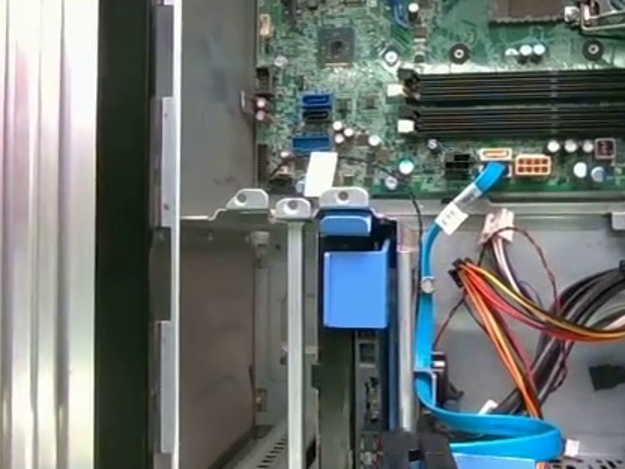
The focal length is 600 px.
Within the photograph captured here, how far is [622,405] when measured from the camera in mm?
328

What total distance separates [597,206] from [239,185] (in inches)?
8.05

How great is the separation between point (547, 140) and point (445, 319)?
0.390ft

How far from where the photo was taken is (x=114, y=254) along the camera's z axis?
0.21 metres

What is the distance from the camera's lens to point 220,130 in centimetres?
31.1

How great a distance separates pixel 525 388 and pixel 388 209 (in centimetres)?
13.0

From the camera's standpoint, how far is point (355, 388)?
8.23 inches

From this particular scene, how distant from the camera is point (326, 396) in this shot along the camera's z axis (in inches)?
8.30

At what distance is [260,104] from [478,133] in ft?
0.42

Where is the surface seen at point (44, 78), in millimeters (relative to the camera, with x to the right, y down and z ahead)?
(-177, -103, 413)

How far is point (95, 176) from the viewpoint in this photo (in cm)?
20.9

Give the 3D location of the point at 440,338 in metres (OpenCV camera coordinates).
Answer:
(0.077, 0.062, 0.348)

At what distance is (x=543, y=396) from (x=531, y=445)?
111 millimetres

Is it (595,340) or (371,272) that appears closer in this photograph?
(371,272)

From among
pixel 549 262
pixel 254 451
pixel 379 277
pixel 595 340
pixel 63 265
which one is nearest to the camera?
pixel 379 277

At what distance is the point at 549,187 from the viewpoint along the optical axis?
1.065 ft

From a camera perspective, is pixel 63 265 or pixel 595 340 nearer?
pixel 595 340

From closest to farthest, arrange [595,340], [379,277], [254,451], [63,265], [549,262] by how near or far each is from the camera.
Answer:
[379,277], [595,340], [254,451], [549,262], [63,265]

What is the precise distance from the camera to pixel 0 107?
16.49 inches

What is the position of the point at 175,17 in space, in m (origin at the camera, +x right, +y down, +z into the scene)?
(-0.047, -0.076, 0.212)

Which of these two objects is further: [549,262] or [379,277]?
[549,262]

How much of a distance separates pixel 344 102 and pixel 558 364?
18.7cm

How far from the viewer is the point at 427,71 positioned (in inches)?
13.42
